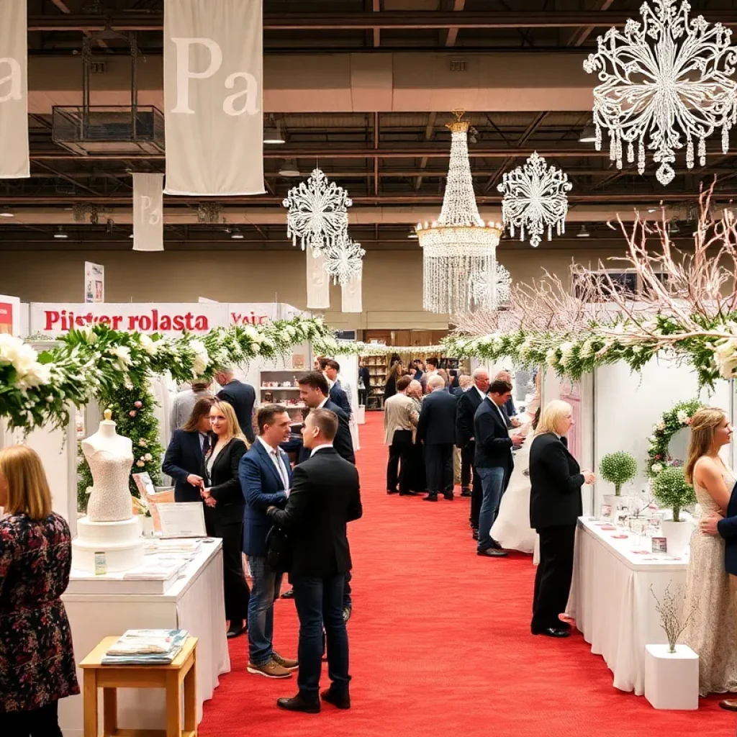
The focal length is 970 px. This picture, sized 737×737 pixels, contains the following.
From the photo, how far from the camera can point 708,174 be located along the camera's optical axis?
63.8 ft

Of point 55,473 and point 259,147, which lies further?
point 259,147

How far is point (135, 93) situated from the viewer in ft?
29.9

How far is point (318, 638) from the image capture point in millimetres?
4734

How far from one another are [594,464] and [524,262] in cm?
2147

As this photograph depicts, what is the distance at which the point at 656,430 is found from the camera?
20.4ft

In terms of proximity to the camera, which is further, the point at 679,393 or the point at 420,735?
the point at 679,393

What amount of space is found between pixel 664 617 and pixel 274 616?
2898mm

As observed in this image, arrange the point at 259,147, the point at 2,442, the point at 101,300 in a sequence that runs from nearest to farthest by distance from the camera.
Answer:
the point at 2,442 < the point at 259,147 < the point at 101,300

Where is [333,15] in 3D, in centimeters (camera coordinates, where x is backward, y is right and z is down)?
(-870, -31, -317)

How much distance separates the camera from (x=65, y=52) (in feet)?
35.3

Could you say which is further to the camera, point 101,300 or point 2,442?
point 101,300

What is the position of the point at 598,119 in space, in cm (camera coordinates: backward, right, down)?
(-621, 147, -159)

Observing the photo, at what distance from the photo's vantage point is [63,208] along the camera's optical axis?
71.4 ft

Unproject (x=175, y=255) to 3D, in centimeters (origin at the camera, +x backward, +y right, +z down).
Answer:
(-2784, -553, -324)

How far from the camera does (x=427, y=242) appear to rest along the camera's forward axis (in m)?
12.2

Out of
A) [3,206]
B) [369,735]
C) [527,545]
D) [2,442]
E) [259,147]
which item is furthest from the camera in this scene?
[3,206]

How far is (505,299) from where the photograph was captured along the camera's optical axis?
63.8 feet

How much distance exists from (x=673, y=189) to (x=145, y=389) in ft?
51.5

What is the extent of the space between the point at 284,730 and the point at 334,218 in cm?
1035

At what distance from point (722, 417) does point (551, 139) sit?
13.2 metres

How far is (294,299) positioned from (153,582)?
24.0 m

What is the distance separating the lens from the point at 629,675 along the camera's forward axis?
5.10 meters
